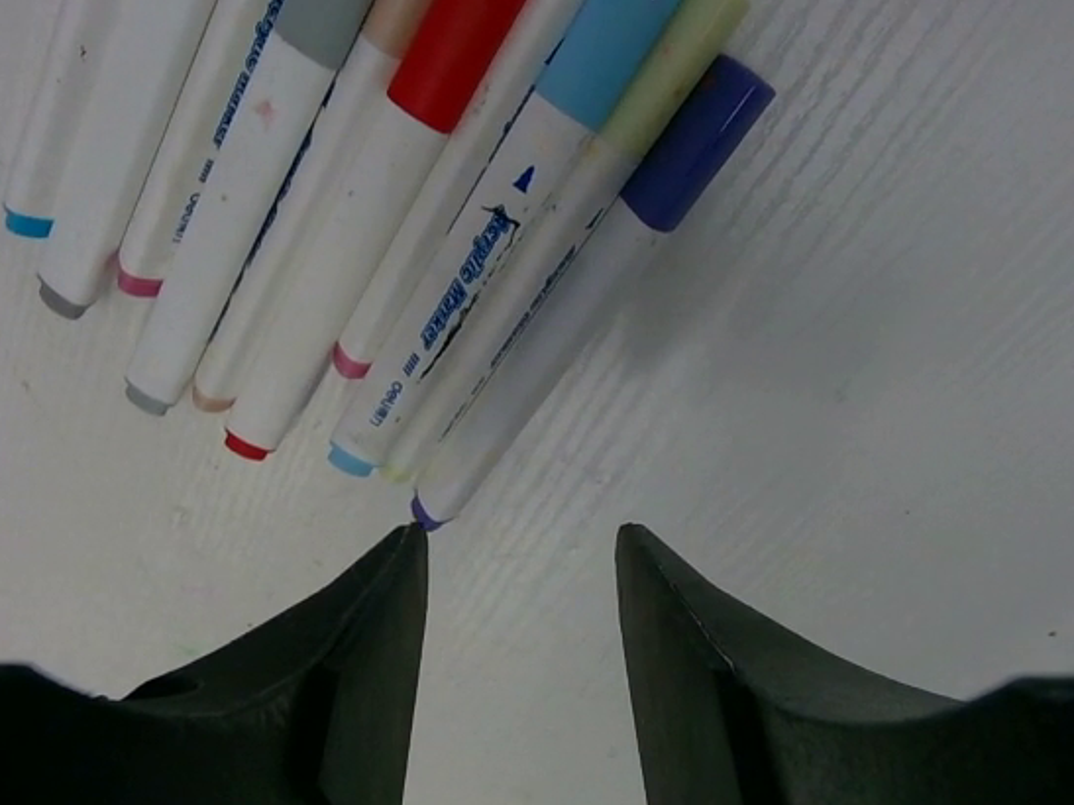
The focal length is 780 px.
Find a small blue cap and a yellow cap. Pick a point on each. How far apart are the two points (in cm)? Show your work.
Small blue cap: pixel (729, 101), depth ≈ 13.2 cm
Yellow cap: pixel (711, 12), depth ≈ 12.6 cm
Difference in the image plane ≈ 1.3 cm
Depth difference = 13.2 − 12.6 = 0.6 cm
Total distance = √(difference in the image plane² + depth difference²) = √(1.3² + 0.6²) = 1.4 cm
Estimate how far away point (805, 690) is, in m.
0.069
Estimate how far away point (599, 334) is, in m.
0.168
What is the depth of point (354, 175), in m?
0.144
